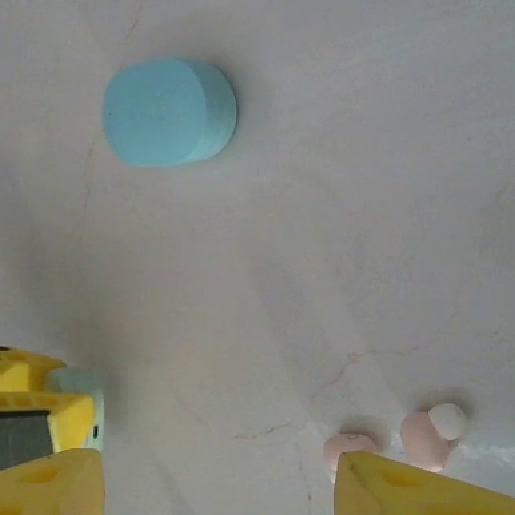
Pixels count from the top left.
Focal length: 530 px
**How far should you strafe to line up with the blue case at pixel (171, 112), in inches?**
For the blue case at pixel (171, 112): 0.7 inches left.

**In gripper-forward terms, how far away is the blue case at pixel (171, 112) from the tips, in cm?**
About 13.8 centimetres.

